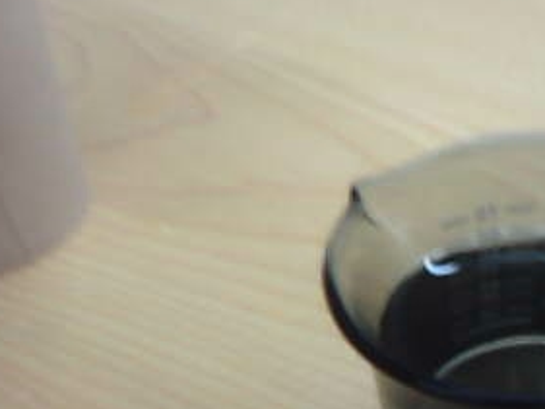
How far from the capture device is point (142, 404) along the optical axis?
19.7cm

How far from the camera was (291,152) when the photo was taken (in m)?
0.27

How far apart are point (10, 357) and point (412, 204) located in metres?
0.12

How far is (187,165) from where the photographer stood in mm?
270

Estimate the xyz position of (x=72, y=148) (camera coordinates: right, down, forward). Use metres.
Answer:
(-0.053, -0.015, 0.254)

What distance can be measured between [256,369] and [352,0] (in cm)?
18.5

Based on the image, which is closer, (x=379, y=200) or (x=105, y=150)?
(x=379, y=200)

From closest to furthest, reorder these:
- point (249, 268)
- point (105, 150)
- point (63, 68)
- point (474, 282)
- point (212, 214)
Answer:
point (474, 282)
point (249, 268)
point (212, 214)
point (105, 150)
point (63, 68)

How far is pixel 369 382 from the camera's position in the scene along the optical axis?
0.616ft

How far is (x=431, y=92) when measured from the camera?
27.8 centimetres

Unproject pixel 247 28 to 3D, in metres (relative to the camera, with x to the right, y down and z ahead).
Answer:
(-0.009, -0.065, 0.337)

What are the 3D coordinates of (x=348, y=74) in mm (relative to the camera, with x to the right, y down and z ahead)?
(25, -43, 296)

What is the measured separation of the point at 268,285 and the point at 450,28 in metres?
0.14

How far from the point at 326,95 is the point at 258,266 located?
0.08 metres

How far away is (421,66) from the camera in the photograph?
29.1cm

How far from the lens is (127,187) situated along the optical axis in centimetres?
26.6

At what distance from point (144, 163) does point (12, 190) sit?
5.0 centimetres

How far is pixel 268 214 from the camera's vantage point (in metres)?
0.24

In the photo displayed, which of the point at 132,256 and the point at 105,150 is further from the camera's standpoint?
the point at 105,150

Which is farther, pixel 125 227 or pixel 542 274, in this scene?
pixel 125 227

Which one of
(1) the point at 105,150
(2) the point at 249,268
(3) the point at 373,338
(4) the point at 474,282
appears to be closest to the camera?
(3) the point at 373,338

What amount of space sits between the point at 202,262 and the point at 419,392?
4.95 inches

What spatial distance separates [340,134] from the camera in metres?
0.27
